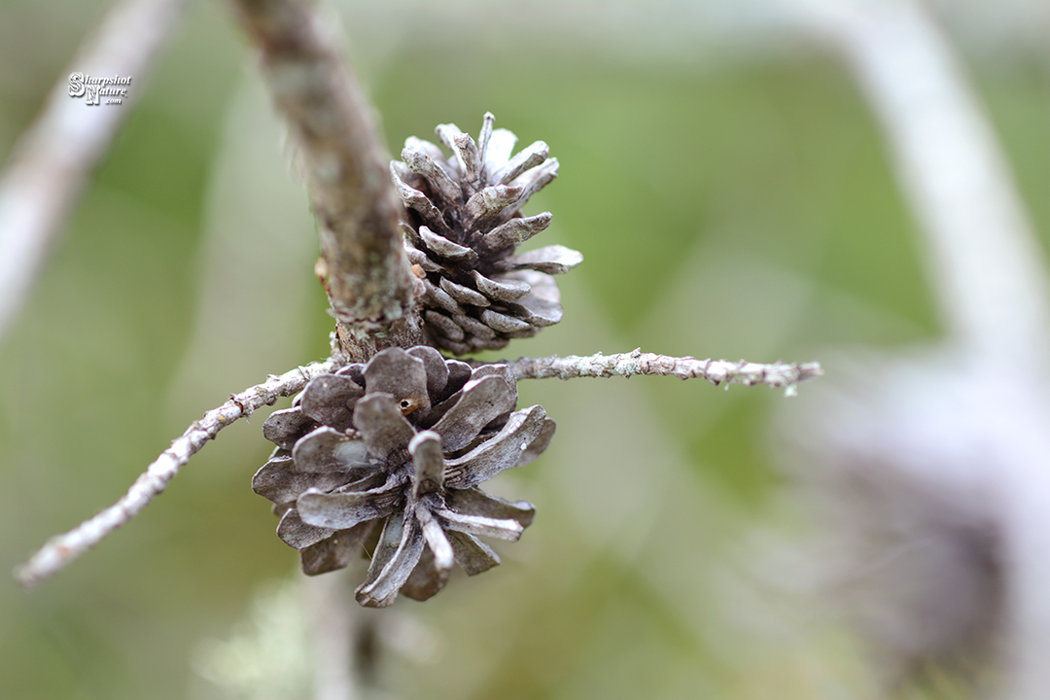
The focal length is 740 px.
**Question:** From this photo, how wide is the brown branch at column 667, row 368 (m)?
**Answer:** about 0.003 meters

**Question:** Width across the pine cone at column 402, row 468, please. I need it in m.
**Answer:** about 0.044 meters

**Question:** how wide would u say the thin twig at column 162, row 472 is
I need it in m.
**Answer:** about 0.003 meters

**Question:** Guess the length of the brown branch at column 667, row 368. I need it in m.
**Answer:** about 0.053 meters

